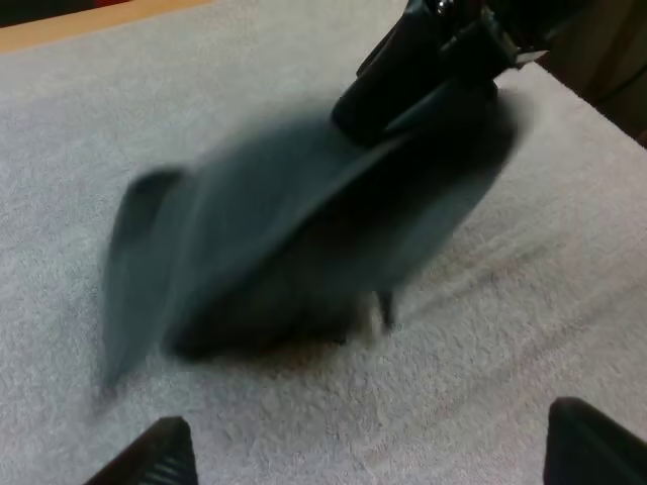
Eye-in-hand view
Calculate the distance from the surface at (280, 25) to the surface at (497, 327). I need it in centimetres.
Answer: It comes to 43 centimetres.
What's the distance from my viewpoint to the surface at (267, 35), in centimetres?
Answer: Depth: 69 centimetres.
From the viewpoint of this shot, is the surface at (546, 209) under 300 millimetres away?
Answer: No
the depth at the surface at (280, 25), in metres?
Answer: 0.71 metres.
